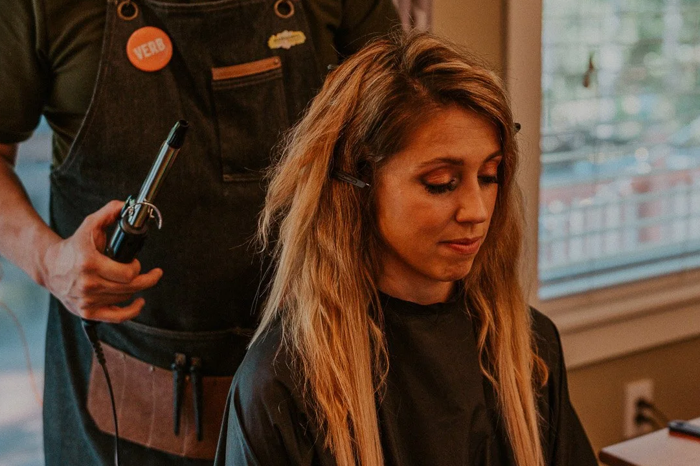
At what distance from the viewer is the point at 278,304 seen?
1.46 m

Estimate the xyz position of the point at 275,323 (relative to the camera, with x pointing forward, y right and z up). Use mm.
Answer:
(1451, -89, -108)

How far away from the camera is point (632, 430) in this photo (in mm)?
2776

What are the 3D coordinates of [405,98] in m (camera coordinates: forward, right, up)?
(1.40, 0.07, 0.16)

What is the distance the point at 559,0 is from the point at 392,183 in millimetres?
1229

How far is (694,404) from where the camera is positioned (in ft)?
9.51

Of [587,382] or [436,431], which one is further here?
[587,382]

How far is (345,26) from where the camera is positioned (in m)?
1.78

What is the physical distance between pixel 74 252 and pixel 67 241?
32mm

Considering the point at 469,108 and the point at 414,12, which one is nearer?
the point at 469,108

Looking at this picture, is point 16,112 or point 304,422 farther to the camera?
point 16,112

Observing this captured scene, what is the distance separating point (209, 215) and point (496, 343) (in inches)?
16.7

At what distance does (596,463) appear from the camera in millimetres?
1565

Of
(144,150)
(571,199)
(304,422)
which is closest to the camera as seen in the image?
(304,422)

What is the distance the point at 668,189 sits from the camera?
2.77 m

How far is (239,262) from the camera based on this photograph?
5.42 feet

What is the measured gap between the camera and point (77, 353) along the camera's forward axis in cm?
176

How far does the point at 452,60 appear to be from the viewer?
4.65 ft

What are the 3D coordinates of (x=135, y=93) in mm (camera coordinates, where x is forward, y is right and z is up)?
(1602, -282, 184)

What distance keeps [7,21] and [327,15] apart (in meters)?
0.43

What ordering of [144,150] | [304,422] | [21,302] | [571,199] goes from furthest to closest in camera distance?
[571,199] → [21,302] → [144,150] → [304,422]

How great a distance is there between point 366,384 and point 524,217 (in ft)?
1.15

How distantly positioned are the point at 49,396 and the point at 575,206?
126 cm
